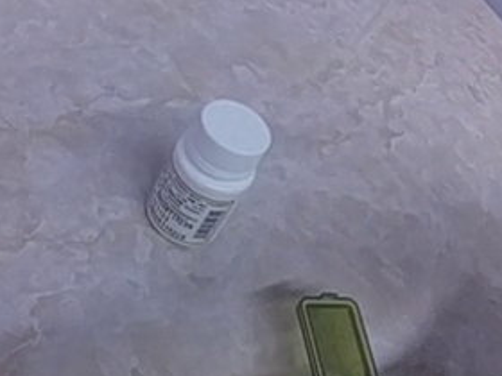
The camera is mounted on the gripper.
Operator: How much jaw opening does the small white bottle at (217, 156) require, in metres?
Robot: Probably around 0.030 m.
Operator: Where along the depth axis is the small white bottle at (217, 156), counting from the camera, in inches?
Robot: It's 9.0 in away.
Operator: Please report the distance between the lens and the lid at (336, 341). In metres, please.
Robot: I'd estimate 0.245 m.
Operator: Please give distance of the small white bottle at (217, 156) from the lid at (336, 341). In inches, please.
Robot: roughly 3.3 in
